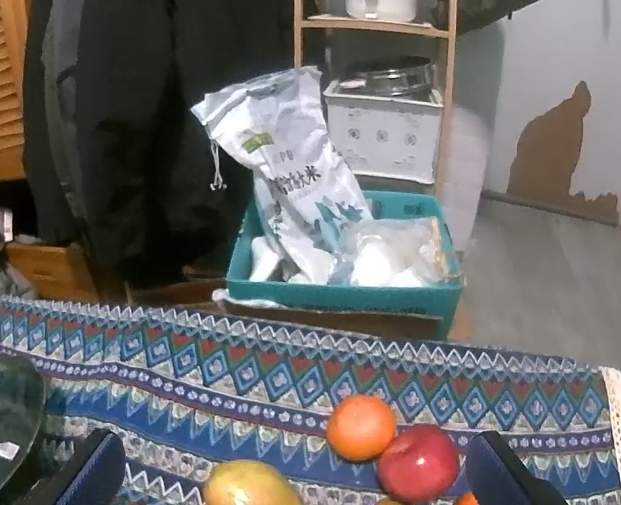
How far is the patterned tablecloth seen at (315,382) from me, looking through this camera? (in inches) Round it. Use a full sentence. The patterned tablecloth seen at (315,382) lies at roughly 17 inches from the camera.
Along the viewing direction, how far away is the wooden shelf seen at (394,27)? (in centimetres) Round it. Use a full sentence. The camera sees the wooden shelf seen at (394,27) at a depth of 69 centimetres.
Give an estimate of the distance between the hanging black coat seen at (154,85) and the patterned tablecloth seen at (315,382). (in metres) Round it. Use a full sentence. From the hanging black coat seen at (154,85) to the patterned tablecloth seen at (315,382) it is 0.51 metres.
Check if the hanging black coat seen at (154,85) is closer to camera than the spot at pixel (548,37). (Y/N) Y
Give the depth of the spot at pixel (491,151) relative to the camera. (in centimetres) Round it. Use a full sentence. Measured from the camera, the spot at pixel (491,151) is 151 centimetres away.
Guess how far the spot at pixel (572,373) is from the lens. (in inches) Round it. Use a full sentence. In camera coordinates, the spot at pixel (572,373) has a depth of 16 inches.
